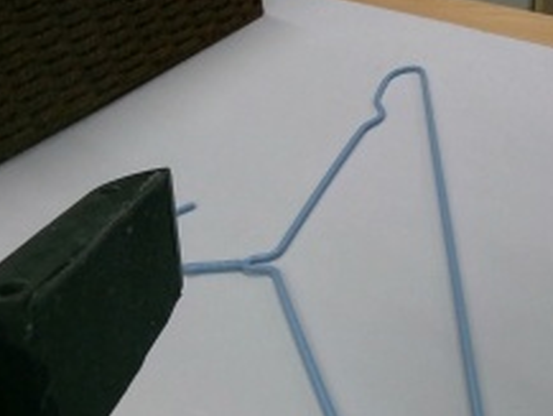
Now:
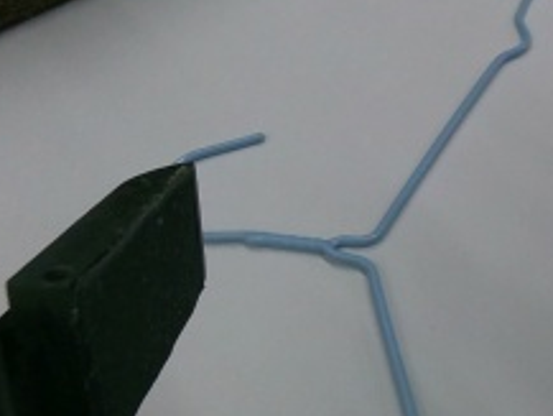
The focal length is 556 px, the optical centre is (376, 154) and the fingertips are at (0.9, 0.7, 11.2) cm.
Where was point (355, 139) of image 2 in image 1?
[261, 194]
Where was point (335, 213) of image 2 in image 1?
[249, 243]
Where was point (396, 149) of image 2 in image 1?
[291, 196]
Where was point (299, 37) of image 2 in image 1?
[217, 137]
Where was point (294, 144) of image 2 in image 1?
[216, 205]
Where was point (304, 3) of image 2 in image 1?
[220, 116]
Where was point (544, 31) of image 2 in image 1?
[394, 106]
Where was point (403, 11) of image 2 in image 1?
[293, 108]
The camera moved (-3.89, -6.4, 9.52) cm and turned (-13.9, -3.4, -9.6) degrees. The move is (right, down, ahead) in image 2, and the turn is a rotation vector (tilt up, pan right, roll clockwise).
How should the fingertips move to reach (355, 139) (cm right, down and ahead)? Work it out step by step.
Match in image 1: (261, 194)
Lens distortion: small
Without the rotation = (261, 194) rotated by (13.9, 3.4, 9.6) degrees = (300, 42)
Parallax in y = 42 − 139 = -97 px
Pixels from centre = 42 − 154 = -112 px
Depth = (focal length × move down − pixels from centre × move ahead) / parallax = (556 × (-6.4) − (-112) × 9.52) / (-97) = (-3558.4 − (-1066.24)) / (-97) = -2492.16 / (-97) = 25.7 cm
Right of the camera = (x − centre x) × depth / focal length = (355 − 376) × 25.7 / 556 = -1.0 cm
Down from the camera = (y − centre y) × depth / focal length = (139 − 154) × 25.7 / 556 = -0.7 cm
From the fingertips = (right, down, depth) − fingertips = (-1.0, -0.7, 25.7) − (0.9, 0.7, 11.2) = (-1.9, -1.4, 14.5) cm
Between the fingers? no
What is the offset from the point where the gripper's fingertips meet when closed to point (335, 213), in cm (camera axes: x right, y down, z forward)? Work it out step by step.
Match in image 1: (249, 243)
Lens distortion: small
Without the rotation = (249, 243) rotated by (13.9, 3.4, 9.6) degrees = (282, 88)
Parallax in y = 88 − 213 = -125 px
Pixels from centre = 88 − 154 = -66 px
Depth = (focal length × move down − pixels from centre × move ahead) / parallax = (556 × (-6.4) − (-66) × 9.52) / (-125) = (-3558.4 − (-628.32)) / (-125) = -2930.08 / (-125) = 23.4 cm
Right of the camera = (x − centre x) × depth / focal length = (335 − 376) × 23.4 / 556 = -1.7 cm
Down from the camera = (y − centre y) × depth / focal length = (213 − 154) × 23.4 / 556 = 2.5 cm
From the fingertips = (right, down, depth) − fingertips = (-1.7, 2.5, 23.4) − (0.9, 0.7, 11.2) = (-2.6, 1.8, 12.2) cm
Between the fingers? no
